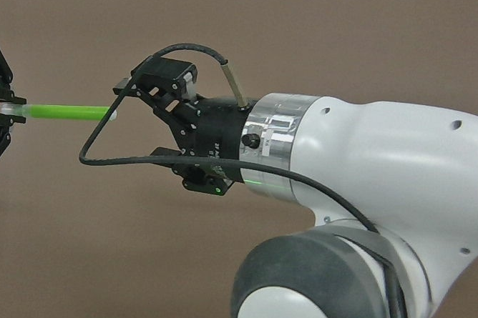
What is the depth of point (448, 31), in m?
0.924
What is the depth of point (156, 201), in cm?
86.7
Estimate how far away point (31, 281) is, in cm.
84.9
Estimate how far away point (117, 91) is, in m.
0.500
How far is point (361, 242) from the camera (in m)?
0.304
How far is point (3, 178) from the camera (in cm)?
86.9
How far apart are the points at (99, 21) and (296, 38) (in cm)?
37.2
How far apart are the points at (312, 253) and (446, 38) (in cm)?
81.2
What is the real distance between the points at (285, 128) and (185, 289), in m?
0.550
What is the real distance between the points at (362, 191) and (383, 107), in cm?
6.1
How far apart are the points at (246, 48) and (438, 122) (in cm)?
63.6
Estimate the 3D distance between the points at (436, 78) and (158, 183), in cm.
54.7
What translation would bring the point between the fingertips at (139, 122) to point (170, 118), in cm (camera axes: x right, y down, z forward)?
3.6, 0.1, -7.5
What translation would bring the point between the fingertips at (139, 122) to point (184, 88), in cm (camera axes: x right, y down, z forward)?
4.9, -2.3, -9.9
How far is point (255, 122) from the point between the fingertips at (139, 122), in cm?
18.4
